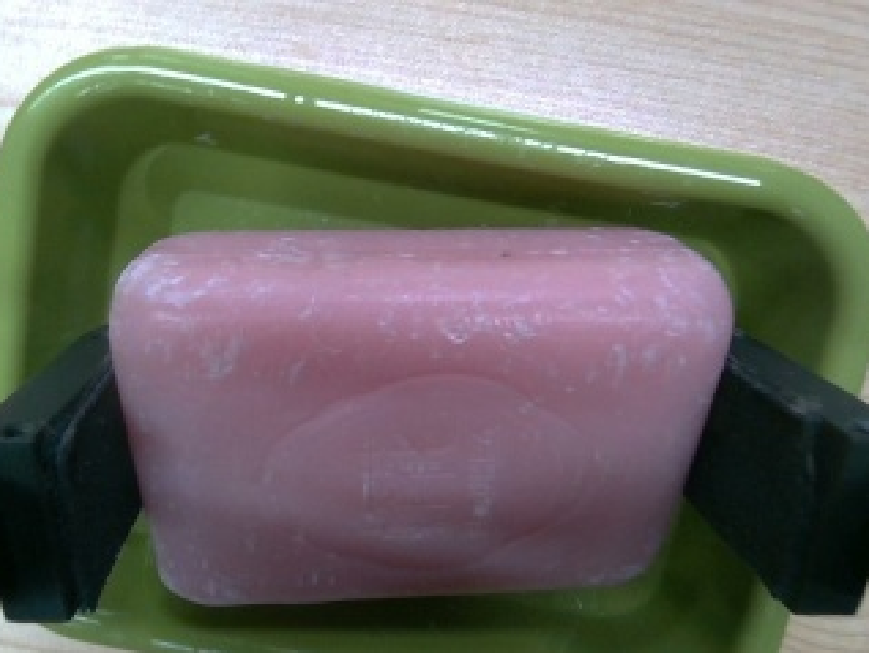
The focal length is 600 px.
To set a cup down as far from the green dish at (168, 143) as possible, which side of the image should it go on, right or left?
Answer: Right
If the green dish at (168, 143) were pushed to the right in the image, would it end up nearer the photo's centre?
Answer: Yes
